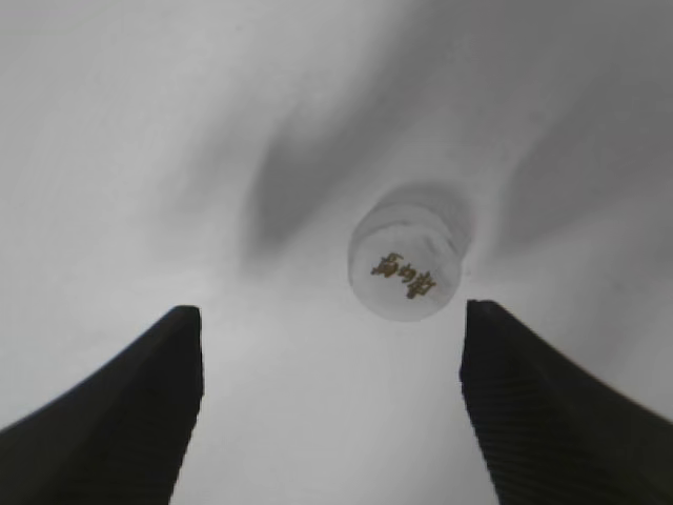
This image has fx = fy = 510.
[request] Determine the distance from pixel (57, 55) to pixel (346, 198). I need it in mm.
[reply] Approximately 75 millimeters.
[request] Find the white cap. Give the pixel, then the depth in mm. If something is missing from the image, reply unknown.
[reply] (407, 264), 118 millimeters
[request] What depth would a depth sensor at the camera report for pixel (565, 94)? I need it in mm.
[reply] Approximately 115 millimeters.
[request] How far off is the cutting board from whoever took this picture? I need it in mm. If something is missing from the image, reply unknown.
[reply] unknown
